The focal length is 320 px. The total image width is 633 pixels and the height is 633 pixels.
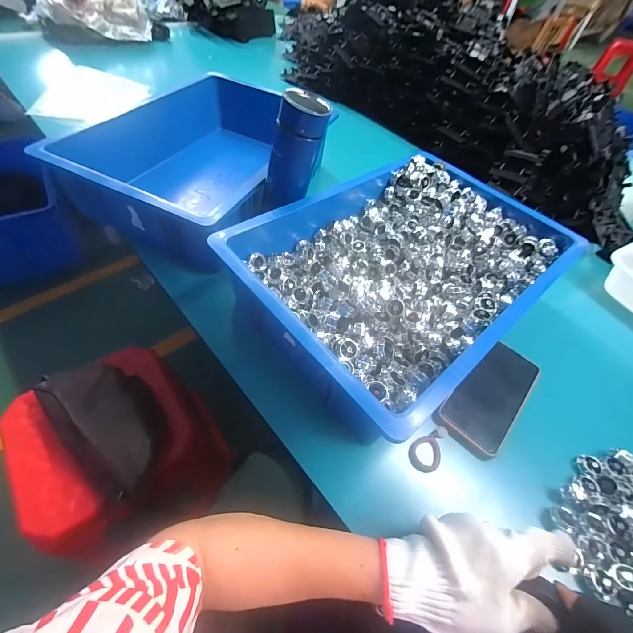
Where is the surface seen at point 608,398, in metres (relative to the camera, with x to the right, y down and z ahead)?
(0.619, 0.173, 0.680)

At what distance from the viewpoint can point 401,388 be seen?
339mm

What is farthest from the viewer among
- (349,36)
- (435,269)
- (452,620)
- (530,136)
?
(349,36)

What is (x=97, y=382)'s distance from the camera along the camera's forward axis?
0.594 m

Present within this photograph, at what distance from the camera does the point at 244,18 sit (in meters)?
1.276

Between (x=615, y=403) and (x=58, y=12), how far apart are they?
75.01 inches

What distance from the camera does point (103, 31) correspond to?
3.592 ft

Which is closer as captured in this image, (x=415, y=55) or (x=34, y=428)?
(x=34, y=428)

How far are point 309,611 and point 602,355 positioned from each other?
2.483 feet

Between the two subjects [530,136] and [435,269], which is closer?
[435,269]

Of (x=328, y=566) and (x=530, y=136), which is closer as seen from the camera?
(x=328, y=566)

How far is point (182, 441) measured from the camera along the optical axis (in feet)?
2.025

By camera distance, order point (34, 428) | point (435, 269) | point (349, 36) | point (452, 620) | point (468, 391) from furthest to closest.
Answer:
point (349, 36)
point (34, 428)
point (435, 269)
point (468, 391)
point (452, 620)

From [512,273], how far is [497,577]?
372 mm

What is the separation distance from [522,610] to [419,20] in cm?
114.0

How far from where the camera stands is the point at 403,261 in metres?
0.486

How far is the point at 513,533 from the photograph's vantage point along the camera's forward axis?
10.44 inches

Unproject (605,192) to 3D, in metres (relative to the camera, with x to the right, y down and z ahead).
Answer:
(0.573, -0.245, 0.636)

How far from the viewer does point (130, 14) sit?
1.116m

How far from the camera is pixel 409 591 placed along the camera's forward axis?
0.824 ft

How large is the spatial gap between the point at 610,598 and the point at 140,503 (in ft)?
2.115

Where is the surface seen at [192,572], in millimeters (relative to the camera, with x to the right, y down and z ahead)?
(-98, 203, 254)

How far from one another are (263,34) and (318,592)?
186.8cm
